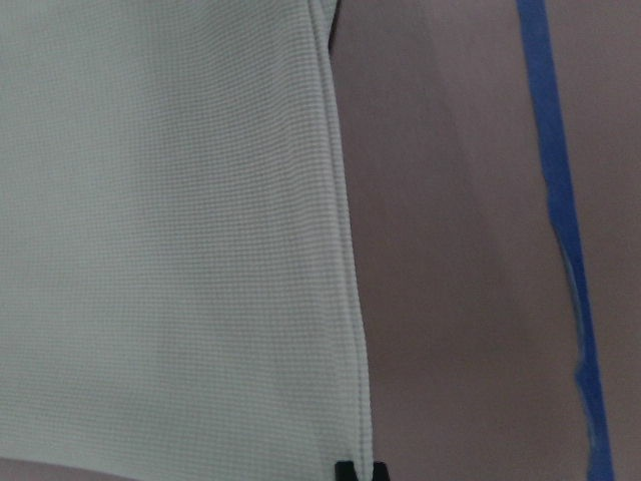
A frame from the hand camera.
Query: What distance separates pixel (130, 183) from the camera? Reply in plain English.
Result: Seen from the camera, pixel (130, 183) lies at a depth of 20.5cm.
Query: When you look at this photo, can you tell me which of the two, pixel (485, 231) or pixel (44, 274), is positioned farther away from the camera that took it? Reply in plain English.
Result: Of the pair pixel (485, 231) and pixel (44, 274), the one farther out is pixel (44, 274).
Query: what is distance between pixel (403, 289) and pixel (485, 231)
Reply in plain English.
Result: Between pixel (403, 289) and pixel (485, 231), the distance is 4.0cm.
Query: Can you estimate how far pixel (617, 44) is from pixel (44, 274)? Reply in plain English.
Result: Measured in 3D, the distance from pixel (44, 274) to pixel (617, 44) is 26.1cm.
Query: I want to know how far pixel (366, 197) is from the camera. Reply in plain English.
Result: The z-distance from the camera to pixel (366, 197) is 19.1cm.
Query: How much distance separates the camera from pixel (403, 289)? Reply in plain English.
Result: The picture puts pixel (403, 289) at a depth of 19.1cm.
